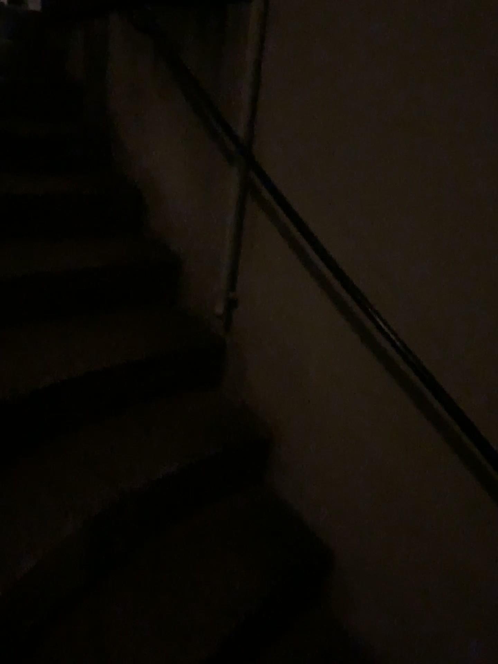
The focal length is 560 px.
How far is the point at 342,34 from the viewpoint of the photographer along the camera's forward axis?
1272 mm

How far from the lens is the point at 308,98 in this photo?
138 centimetres

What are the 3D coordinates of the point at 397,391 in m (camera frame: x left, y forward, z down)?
(-0.34, 1.27, 0.15)

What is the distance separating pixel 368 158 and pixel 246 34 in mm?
589

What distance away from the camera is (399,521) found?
4.27ft

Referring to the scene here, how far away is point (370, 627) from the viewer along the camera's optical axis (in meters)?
1.40

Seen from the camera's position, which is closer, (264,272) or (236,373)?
(264,272)

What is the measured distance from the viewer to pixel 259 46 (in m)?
1.50

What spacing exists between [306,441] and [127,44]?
5.42ft

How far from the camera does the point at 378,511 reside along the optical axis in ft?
4.44

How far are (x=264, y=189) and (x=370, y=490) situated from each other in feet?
2.81

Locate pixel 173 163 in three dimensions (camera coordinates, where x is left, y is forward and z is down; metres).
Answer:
(0.26, 1.97, -0.57)

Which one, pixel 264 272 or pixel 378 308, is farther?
pixel 264 272

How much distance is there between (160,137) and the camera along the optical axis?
2.01m

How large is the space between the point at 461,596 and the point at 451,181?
86cm

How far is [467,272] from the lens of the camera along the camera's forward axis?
1090 millimetres

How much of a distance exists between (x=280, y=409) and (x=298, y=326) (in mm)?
271

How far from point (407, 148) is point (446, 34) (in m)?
0.22

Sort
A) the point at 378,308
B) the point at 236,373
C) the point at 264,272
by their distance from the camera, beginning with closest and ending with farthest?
1. the point at 378,308
2. the point at 264,272
3. the point at 236,373

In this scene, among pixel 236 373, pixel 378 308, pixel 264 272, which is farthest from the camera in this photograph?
pixel 236 373

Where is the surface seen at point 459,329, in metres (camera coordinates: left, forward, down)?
(-0.42, 1.12, 0.01)

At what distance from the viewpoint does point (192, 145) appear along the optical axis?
6.10 feet
